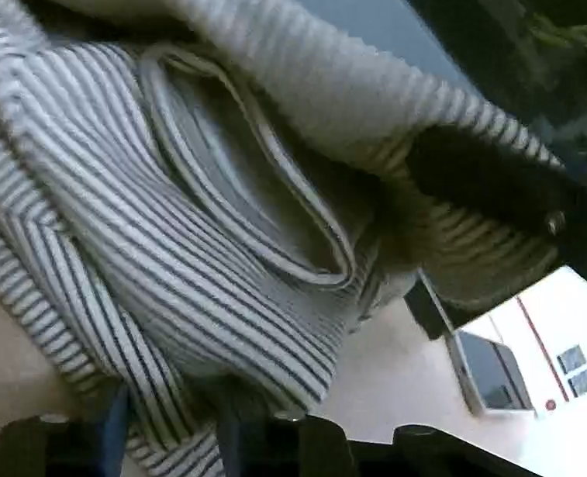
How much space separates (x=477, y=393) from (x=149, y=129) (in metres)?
0.353

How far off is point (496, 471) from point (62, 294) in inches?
4.29

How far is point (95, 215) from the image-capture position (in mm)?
137

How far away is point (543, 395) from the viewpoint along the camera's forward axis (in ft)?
1.652

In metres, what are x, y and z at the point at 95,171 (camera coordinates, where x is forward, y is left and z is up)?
(0.140, 0.049, 0.017)

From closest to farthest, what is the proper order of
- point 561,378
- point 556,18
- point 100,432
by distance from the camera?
point 100,432
point 556,18
point 561,378

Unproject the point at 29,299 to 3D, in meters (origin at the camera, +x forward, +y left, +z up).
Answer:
(0.143, 0.069, -0.016)

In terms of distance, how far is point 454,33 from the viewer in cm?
39.2

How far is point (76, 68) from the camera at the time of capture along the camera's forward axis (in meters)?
0.144

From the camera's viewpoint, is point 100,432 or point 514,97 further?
point 514,97

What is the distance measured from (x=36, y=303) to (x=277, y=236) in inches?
2.61

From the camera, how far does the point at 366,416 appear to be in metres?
0.283

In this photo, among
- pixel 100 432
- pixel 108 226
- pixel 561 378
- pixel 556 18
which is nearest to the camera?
pixel 100 432

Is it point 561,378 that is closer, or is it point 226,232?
point 226,232

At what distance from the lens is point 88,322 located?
5.49 inches

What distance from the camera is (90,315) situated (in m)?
0.139

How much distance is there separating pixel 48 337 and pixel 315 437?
8.2 centimetres

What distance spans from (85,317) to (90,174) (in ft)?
0.119

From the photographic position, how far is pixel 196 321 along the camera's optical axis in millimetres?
138

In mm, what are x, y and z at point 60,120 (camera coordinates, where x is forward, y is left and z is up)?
(140, 59, 31)

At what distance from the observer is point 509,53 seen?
376 mm

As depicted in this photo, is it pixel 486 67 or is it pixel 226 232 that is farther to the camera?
pixel 486 67

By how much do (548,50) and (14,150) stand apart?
35.1cm
